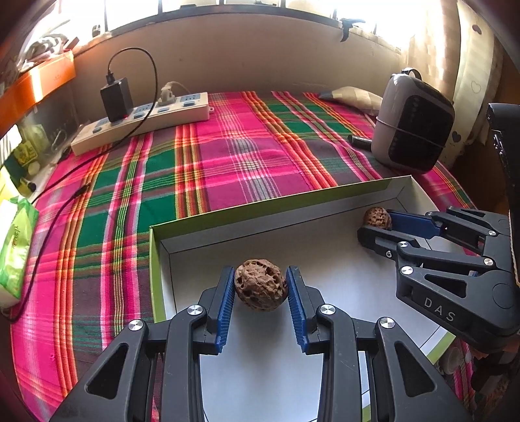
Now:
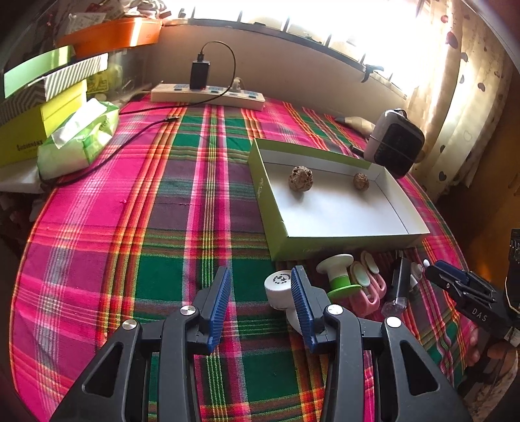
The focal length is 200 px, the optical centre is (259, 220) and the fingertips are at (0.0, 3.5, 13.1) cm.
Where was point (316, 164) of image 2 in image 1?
[292, 218]
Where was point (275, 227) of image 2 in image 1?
out of view
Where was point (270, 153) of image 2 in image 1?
[189, 237]
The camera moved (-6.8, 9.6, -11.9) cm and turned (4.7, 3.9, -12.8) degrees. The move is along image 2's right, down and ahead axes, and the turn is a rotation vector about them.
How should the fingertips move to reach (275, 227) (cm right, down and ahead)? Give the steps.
Match in image 1: out of view, so can't triangulate
Estimated depth ≈ 15.7 cm
Right of the camera = (x - centre x) · depth / focal length = (275 - 259) · 15.7 / 200 = 1.3 cm
Down from the camera = (y - centre y) · depth / focal length = (227 - 220) · 15.7 / 200 = 0.5 cm
Offset = (right, down, depth) - fingertips = (1.3, 0.5, 15.7) - (0.0, 3.5, 13.1) = (1.3, -3.0, 2.6) cm
Between the fingers? no
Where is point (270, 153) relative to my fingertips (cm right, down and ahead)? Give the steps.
Match in image 1: (189, 237)
Lens distortion: small
Without the rotation = (189, 237) rotated by (-4.7, -3.9, 12.8) degrees = (169, 236)
Parallax in x = 169 - 270 = -101 px
Pixels from centre = 169 - 259 = -90 px
Depth = (focal length · move right - pixels from centre · move ahead) / parallax = (200 · (-6.8) - (-90) · (-11.9)) / (-101) = (-1360 - 1071) / (-101) = -2431 / (-101) = 24.1 cm
Right of the camera ≈ 1.4 cm
Down from the camera ≈ -8.4 cm
Offset = (right, down, depth) - fingertips = (1.4, -8.4, 24.1) - (0.0, 3.5, 13.1) = (1.4, -11.9, 11.0) cm
Between the fingers? no
